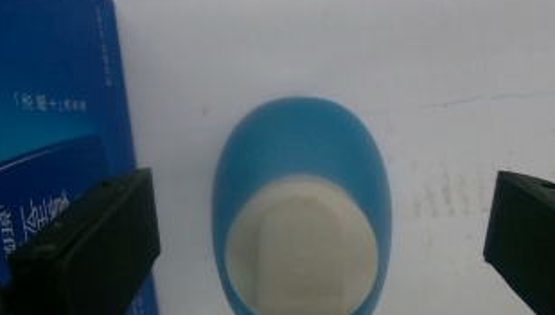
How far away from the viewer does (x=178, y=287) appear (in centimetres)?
30.0

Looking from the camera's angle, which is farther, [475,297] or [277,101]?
[475,297]

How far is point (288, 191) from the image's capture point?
0.10 m

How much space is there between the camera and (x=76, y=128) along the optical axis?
20.5cm

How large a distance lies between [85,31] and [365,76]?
183mm

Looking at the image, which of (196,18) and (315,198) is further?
(196,18)

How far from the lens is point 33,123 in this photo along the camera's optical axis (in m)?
0.17

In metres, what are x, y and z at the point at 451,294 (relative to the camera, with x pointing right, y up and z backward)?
(0.134, -0.105, -0.295)

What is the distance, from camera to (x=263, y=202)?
0.10 metres

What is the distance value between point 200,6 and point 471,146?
22.0 centimetres

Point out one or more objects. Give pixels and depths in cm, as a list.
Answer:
- box wall (9, 107): 15.8 cm

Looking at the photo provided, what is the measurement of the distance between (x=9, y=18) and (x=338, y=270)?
16.8 centimetres

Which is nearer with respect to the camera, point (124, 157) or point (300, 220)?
point (300, 220)

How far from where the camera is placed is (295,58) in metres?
0.28

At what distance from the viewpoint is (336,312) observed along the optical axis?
0.10 metres

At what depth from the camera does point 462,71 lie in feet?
0.91

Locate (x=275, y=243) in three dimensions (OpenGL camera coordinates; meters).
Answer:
(0.000, -0.022, -0.101)

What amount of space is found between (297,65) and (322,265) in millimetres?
202
